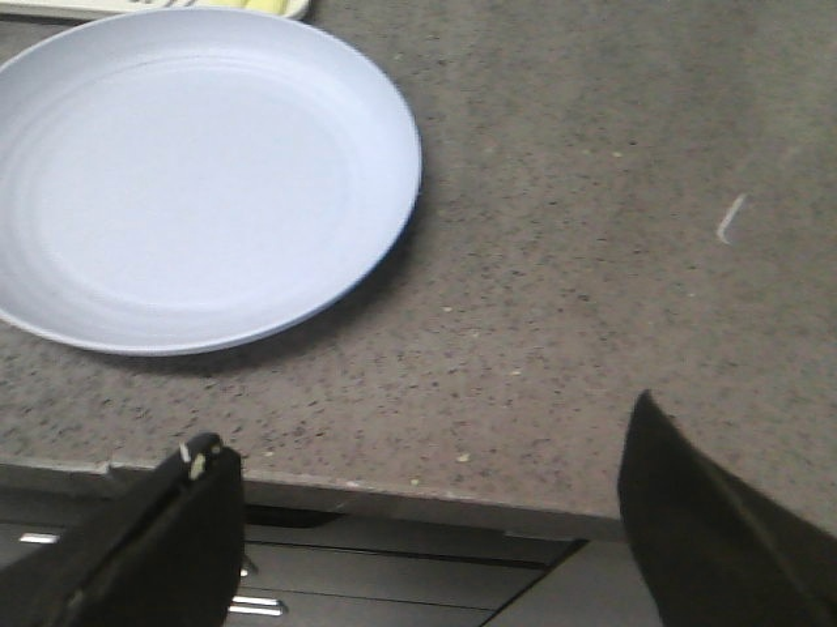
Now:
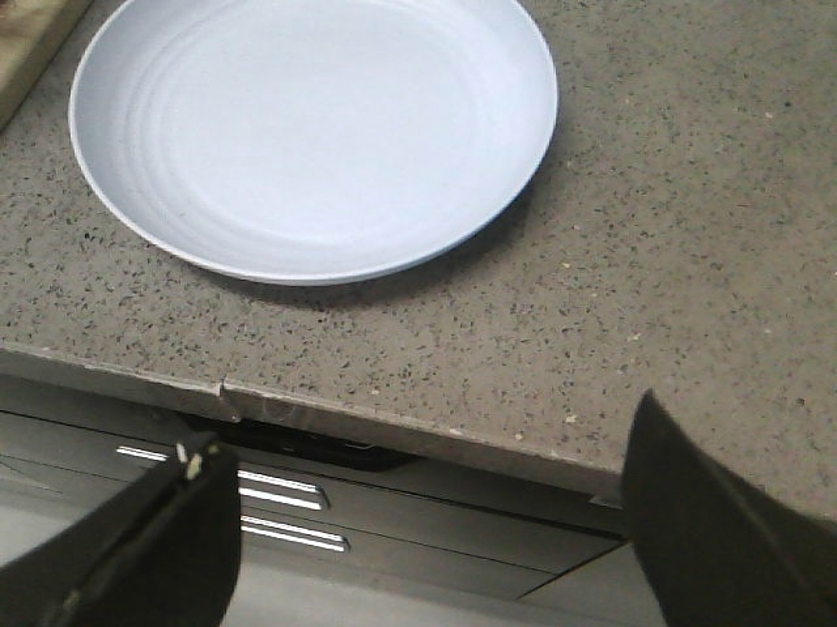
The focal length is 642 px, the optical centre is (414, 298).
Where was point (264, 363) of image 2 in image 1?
[152, 437]
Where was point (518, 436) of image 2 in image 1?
[414, 481]
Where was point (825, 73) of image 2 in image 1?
[664, 113]
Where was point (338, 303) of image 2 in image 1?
[225, 368]
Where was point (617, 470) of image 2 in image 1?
[513, 502]
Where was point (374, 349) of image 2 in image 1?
[266, 410]
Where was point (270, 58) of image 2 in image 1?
[141, 128]
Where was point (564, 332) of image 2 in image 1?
[450, 374]
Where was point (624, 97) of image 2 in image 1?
[486, 147]
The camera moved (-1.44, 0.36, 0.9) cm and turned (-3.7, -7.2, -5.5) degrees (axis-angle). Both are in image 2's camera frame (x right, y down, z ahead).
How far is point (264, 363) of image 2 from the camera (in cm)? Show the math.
In image 1: (152, 437)
Lens distortion: small
Without the rotation = (152, 437) rotated by (3.7, 7.2, 5.5) degrees = (235, 369)
Disparity in x = 235 − 264 = -29 px
Pixels from centre = 235 − 414 = -179 px
Depth = (focal length × move right − pixels from centre × move ahead) / disparity = (642 × (-1.44) − (-179) × 0.9) / (-29) = (-924.48 − (-161.1)) / (-29) = -763.38 / (-29) = 26.3 cm
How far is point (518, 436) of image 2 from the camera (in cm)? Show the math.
In image 1: (414, 481)
Lens distortion: small
Without the rotation = (414, 481) rotated by (3.7, 7.2, 5.5) degrees = (479, 441)
Disparity in x = 479 − 518 = -39 px
Pixels from centre = 479 − 414 = 65 px
Depth = (focal length × move right − pixels from centre × move ahead) / disparity = (642 × (-1.44) − 65 × 0.9) / (-39) = (-924.48 − 58.5) / (-39) = -982.98 / (-39) = 25.2 cm
